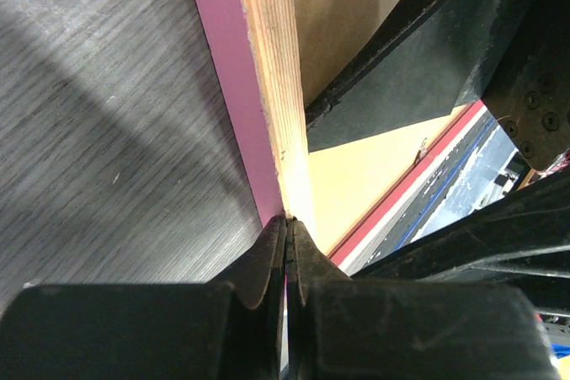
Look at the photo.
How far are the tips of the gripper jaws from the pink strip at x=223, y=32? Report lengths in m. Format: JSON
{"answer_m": 0.081}
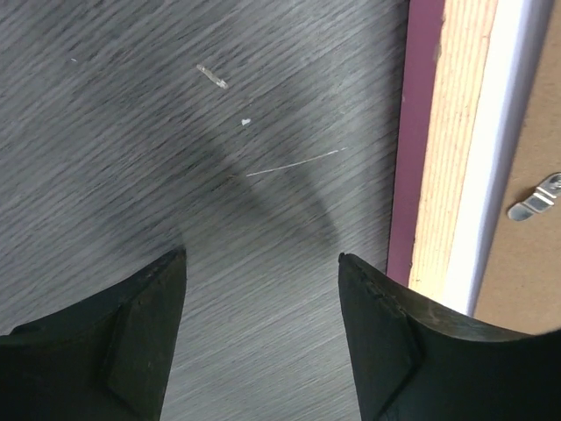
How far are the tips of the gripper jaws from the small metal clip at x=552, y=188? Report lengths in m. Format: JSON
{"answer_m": 0.125}
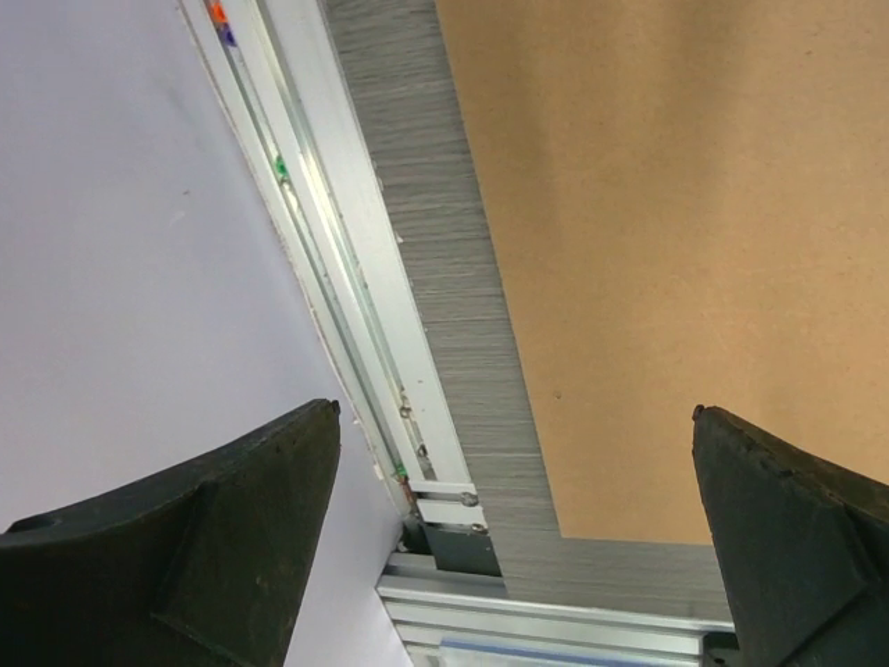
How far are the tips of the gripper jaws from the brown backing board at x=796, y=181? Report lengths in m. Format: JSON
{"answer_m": 0.121}
